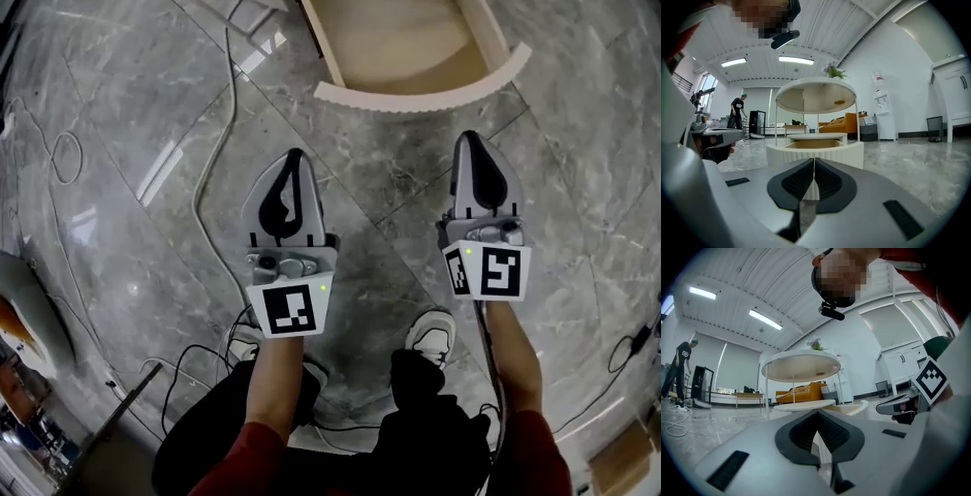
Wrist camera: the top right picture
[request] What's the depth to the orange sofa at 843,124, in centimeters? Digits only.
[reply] 147.7
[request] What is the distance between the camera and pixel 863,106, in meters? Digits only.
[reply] 1.645
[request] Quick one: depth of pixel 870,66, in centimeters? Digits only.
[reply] 126.0
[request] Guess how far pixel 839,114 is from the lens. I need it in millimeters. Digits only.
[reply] 2588
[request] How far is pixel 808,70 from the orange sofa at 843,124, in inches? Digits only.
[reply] 112.7
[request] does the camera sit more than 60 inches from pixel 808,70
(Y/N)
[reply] Y
